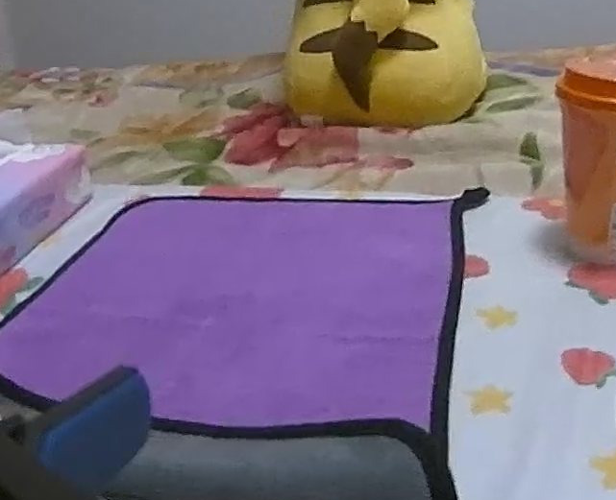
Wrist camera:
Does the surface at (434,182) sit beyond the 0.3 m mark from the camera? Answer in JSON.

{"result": true}

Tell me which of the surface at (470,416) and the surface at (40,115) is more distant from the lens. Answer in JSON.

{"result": "surface at (40,115)"}

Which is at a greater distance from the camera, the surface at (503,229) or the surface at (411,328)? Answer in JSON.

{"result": "surface at (503,229)"}

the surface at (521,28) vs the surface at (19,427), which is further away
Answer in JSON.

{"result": "surface at (521,28)"}

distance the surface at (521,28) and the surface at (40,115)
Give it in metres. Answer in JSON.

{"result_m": 1.232}

